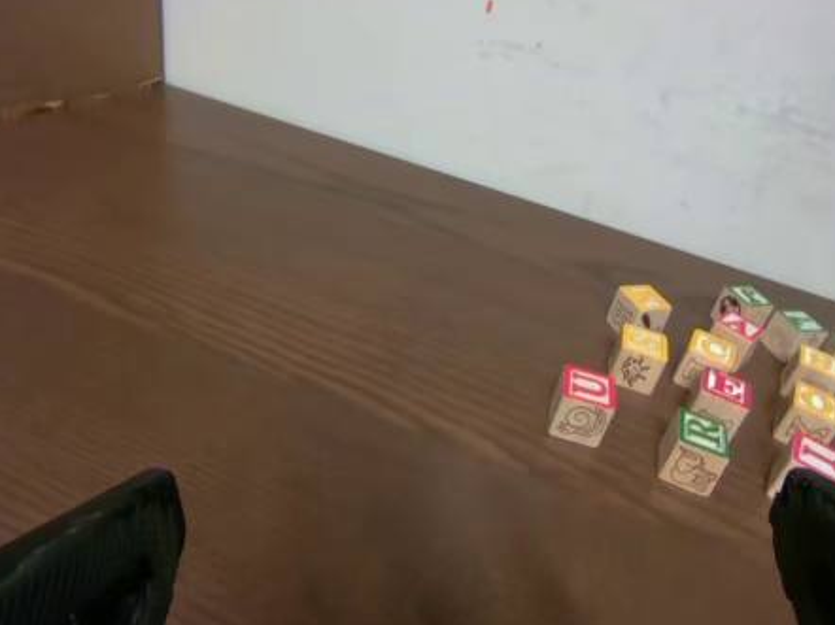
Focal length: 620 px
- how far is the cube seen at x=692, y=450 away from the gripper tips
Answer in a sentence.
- Measured at the fingertips, my distance to the cube seen at x=692, y=450 is 260 mm.
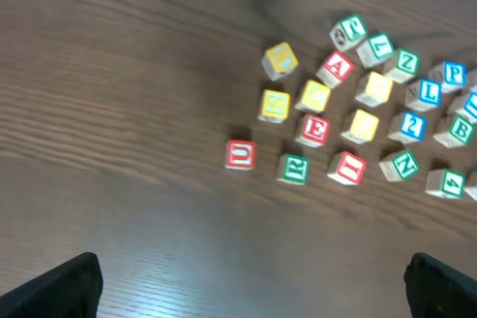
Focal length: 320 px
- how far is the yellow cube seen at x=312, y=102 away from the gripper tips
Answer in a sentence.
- Measured at the fingertips, my distance to the yellow cube seen at x=312, y=102 is 307 mm.
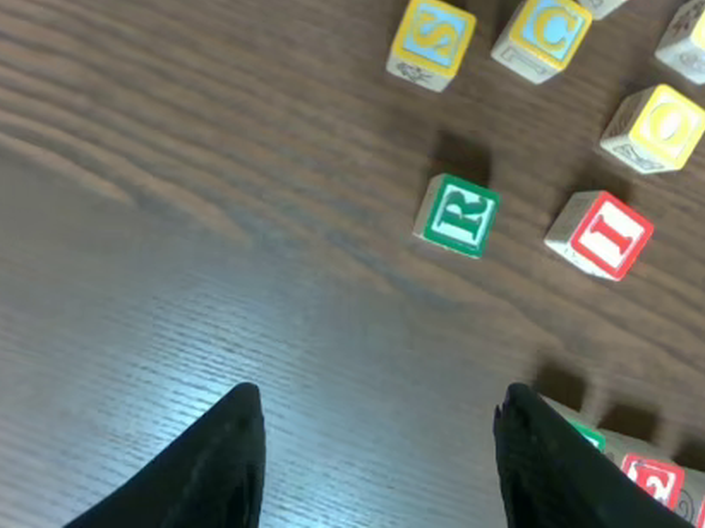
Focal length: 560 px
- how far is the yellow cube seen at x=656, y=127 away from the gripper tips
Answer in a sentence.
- Measured at the fingertips, my distance to the yellow cube seen at x=656, y=127 is 213 mm.
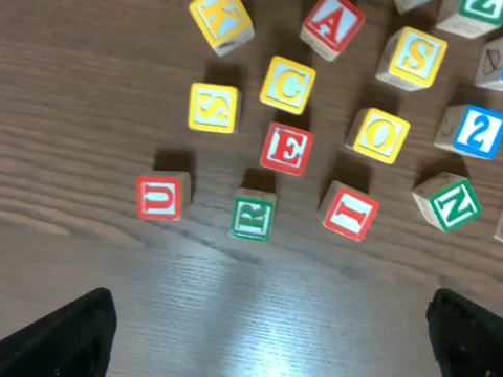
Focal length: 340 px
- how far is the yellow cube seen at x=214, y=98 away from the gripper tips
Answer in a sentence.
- Measured at the fingertips, my distance to the yellow cube seen at x=214, y=98 is 160 mm.
